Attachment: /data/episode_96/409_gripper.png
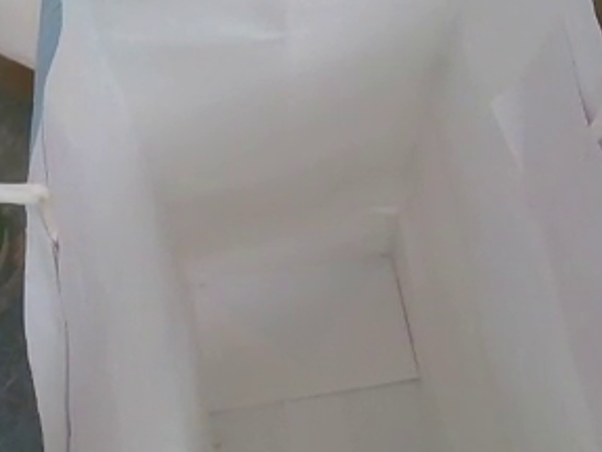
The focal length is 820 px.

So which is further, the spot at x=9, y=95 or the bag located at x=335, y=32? the spot at x=9, y=95
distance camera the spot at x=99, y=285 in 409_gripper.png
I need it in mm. 198 millimetres
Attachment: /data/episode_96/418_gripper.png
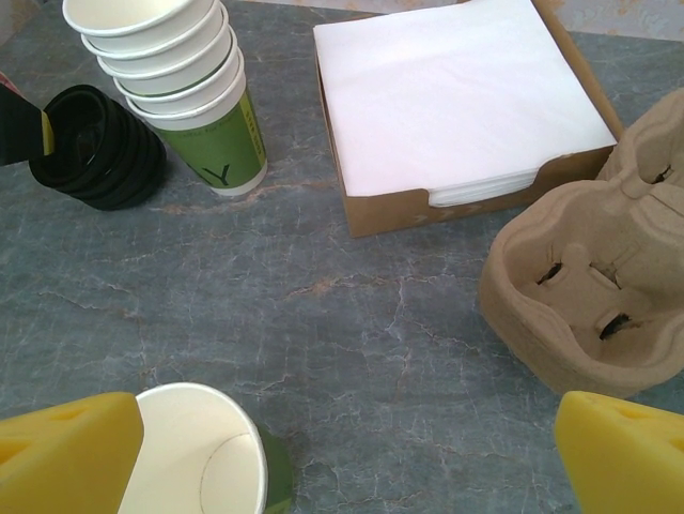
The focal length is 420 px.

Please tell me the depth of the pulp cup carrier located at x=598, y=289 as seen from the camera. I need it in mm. 253 millimetres
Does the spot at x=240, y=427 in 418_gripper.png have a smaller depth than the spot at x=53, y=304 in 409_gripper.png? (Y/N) N
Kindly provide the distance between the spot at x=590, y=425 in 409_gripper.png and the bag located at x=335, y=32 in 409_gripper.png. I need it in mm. 127 millimetres
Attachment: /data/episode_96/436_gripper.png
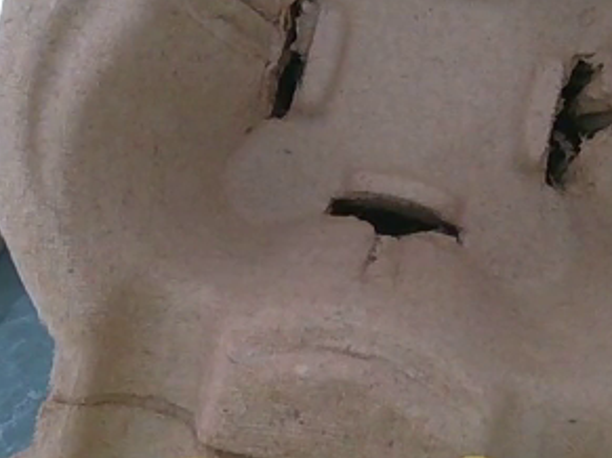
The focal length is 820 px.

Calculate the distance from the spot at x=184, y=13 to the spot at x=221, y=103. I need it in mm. 16 millimetres
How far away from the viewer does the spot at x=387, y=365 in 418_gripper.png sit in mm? 295 millimetres
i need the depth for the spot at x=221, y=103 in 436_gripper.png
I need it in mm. 115 millimetres
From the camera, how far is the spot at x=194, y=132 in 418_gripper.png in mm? 298 millimetres
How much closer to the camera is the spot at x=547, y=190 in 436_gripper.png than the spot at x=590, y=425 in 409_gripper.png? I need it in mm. 63 millimetres
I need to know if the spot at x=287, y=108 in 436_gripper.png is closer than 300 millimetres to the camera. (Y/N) Y
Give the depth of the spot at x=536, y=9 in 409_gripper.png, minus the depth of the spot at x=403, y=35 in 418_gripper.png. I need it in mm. -187 millimetres
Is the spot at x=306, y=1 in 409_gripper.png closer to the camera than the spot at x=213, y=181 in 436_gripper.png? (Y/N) N
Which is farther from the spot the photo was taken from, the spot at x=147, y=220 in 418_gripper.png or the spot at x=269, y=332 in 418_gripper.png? the spot at x=147, y=220 in 418_gripper.png
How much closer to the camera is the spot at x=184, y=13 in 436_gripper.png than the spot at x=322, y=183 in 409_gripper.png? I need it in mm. 245 millimetres
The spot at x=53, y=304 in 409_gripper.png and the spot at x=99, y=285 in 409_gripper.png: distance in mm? 40 millimetres
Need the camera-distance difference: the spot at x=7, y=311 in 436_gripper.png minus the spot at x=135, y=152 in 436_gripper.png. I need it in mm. 83 millimetres
